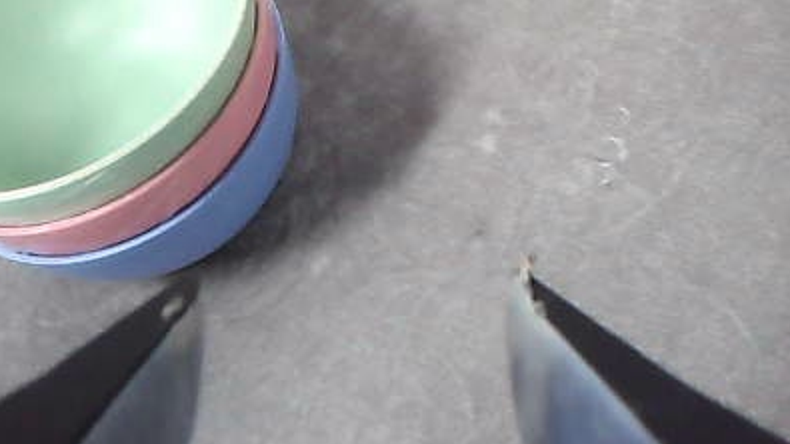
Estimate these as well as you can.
[request] What is the projected distance from the fingertips to the blue bowl at x=229, y=205 along the approach direction?
[reply] Along the gripper's pointing direction, the blue bowl at x=229, y=205 lies ahead of the fingertips by 17.7 cm.
[request] How far forward of the tool tip is the green bowl at x=65, y=49, along the tool axis?
[reply] The approach depth from the fingertips to the green bowl at x=65, y=49 is about 27.4 cm.
[request] Need the left-right offset of the blue bowl at x=229, y=205 wrt the fingertips.
[reply] To be in line with the blue bowl at x=229, y=205, the fingertips should slide 4.6 cm left.
[request] Whether the green bowl at x=65, y=49 is to the gripper's right. Yes or no?
[reply] No.
